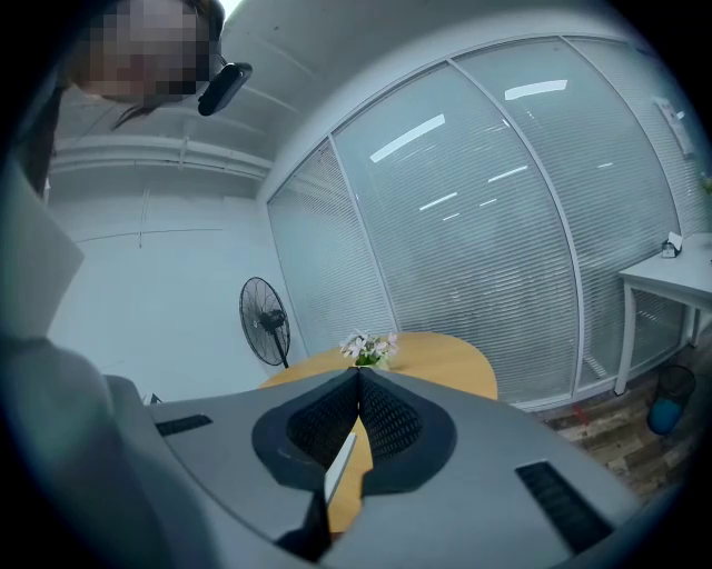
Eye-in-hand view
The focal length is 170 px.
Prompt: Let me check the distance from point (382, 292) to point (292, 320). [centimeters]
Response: 108.2

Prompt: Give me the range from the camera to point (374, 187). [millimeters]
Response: 1010

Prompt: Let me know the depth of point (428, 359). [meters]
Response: 0.563

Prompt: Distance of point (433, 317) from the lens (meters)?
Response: 0.937

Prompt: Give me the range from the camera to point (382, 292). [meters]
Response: 1.093

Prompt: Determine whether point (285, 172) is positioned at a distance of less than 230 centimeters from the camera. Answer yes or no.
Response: Yes

